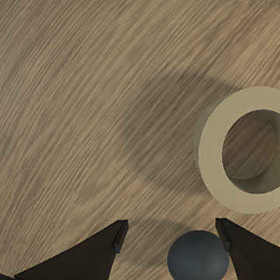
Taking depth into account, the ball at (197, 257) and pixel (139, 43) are 0.22 meters apart.
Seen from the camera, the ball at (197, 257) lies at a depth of 0.17 meters.
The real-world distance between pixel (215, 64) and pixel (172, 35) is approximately 0.06 meters.
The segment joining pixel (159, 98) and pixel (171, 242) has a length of 0.17 meters.
